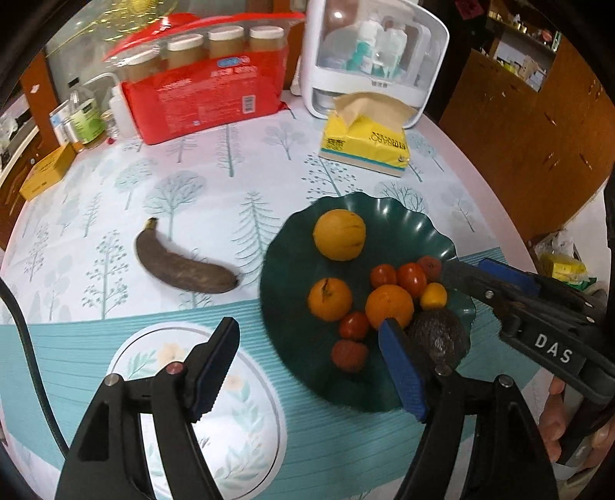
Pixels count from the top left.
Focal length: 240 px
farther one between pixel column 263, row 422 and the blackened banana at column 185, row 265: blackened banana at column 185, row 265
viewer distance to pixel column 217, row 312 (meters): 0.22
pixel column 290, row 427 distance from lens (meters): 0.17
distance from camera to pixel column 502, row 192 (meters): 1.21
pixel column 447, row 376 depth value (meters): 0.07
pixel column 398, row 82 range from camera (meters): 0.31
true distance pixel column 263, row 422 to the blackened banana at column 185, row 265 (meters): 0.16
